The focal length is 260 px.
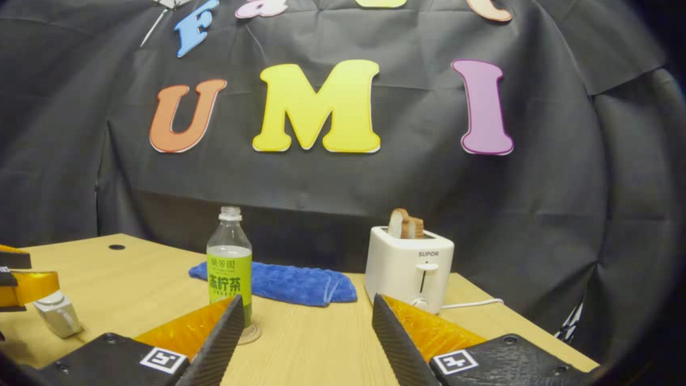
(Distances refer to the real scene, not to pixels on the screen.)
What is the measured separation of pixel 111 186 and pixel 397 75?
49.57 inches

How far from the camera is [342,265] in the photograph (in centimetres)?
65.7

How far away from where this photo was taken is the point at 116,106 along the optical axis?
81.9cm

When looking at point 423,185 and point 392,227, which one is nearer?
point 392,227

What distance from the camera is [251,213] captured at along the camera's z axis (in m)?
0.669

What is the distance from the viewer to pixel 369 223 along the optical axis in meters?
0.629

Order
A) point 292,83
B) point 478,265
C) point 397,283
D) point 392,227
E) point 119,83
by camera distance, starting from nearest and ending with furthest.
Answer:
point 397,283, point 392,227, point 478,265, point 292,83, point 119,83

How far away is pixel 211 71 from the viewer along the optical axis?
2.540 feet

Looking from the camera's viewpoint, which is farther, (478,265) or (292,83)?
(292,83)

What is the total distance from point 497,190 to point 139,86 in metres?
1.473

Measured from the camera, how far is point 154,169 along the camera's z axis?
2.450 feet

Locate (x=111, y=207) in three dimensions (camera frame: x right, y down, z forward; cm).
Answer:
(-102.6, 8.6, 80.1)

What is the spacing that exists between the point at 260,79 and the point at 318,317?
0.774 meters

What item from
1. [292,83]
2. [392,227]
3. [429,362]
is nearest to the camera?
[429,362]

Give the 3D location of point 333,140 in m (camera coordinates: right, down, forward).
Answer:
(-0.022, -0.154, 0.654)

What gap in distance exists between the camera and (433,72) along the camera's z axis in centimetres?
62.1

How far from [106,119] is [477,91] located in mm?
1542

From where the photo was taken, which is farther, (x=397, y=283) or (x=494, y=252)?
(x=494, y=252)

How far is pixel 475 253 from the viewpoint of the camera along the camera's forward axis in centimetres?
59.3

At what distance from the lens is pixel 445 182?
592mm

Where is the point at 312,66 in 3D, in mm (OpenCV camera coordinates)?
(-86, -444, 699)

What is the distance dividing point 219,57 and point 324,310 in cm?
101.6

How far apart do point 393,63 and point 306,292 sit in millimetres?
711
